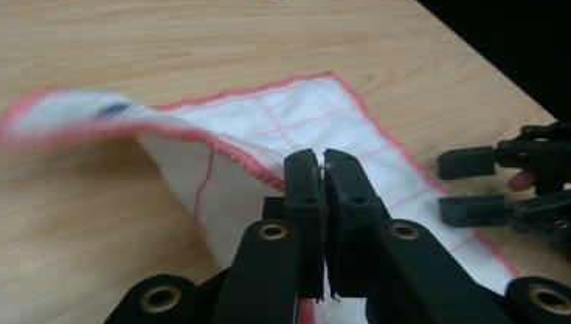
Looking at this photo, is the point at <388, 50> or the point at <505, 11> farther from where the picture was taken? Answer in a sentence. Of the point at <388, 50> and the point at <505, 11>, the one farther from the camera is the point at <505, 11>.
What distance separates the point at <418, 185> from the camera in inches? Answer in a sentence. The distance from the camera to the point at <418, 185> is 10.3 inches.
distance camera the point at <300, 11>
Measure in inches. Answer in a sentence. Relative to the camera, the point at <300, 11> sits at a depth of 14.9 inches.
